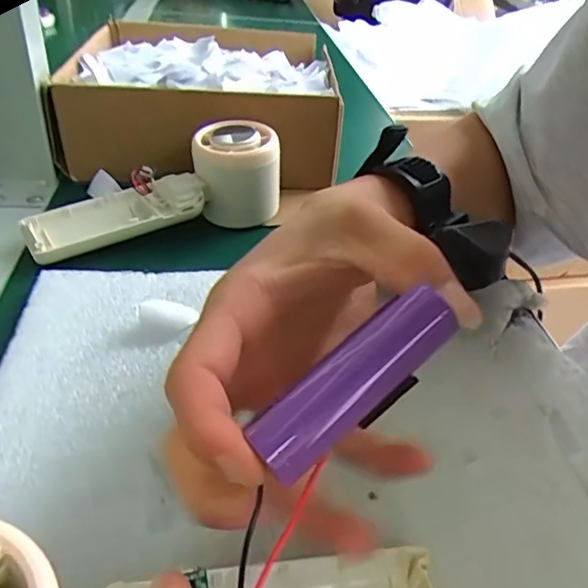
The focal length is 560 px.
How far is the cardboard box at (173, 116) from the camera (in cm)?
46.7
